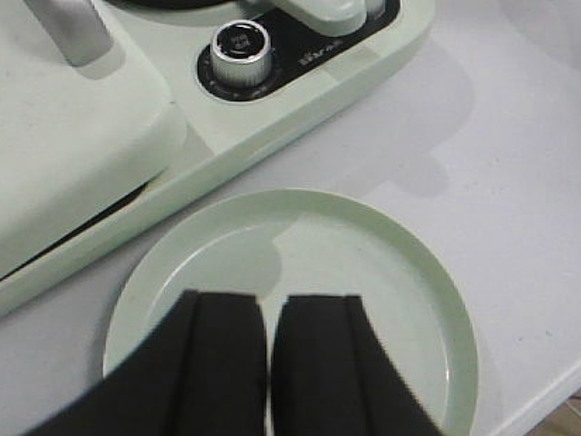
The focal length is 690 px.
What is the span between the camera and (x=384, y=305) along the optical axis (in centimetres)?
37.5

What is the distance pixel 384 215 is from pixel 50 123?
0.594 feet

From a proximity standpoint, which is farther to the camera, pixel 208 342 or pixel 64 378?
pixel 64 378

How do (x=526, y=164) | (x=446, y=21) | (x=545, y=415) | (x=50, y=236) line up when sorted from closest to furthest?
(x=50, y=236), (x=545, y=415), (x=526, y=164), (x=446, y=21)

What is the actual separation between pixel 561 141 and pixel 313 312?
374 mm

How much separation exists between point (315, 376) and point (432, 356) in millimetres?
286

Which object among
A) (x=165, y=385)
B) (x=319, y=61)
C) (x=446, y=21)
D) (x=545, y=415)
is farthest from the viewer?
(x=446, y=21)

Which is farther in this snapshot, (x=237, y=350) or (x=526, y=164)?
(x=526, y=164)

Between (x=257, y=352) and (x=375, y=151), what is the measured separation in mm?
345

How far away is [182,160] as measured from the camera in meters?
0.356

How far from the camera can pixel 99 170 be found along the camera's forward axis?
0.307 meters

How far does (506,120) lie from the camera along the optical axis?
0.444 metres

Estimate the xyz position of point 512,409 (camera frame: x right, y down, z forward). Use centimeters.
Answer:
(11.1, 9.6, 35.6)

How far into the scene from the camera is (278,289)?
0.379 meters

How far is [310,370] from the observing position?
0.297ft

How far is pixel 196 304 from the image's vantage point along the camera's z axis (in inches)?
4.26

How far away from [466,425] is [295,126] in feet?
0.580

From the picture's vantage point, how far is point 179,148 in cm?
33.9

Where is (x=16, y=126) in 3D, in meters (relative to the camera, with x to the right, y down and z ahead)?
(-0.123, -0.041, 0.308)

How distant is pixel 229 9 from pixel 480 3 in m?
0.196

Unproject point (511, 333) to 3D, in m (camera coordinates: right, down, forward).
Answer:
(0.117, 0.061, 0.375)

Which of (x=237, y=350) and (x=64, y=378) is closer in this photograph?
(x=237, y=350)

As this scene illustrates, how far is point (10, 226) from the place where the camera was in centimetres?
29.7
